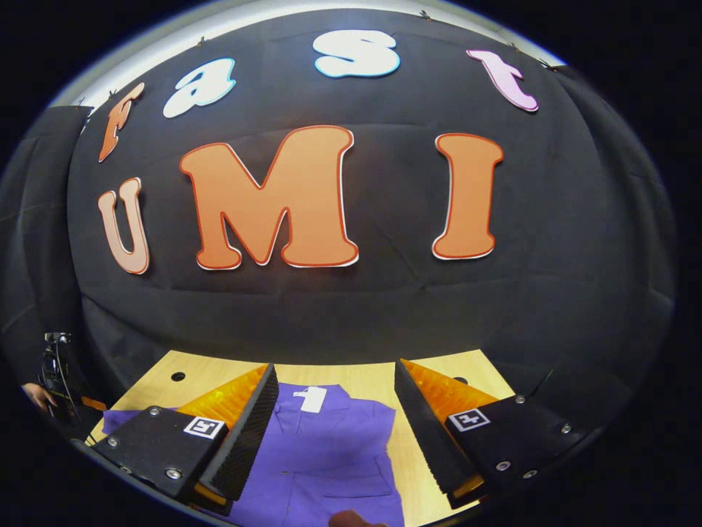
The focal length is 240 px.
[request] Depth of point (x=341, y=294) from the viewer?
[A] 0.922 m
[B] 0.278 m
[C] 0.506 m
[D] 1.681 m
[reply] C
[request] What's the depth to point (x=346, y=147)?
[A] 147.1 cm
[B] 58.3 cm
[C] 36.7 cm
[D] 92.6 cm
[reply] C
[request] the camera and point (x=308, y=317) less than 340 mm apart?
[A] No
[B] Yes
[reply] A
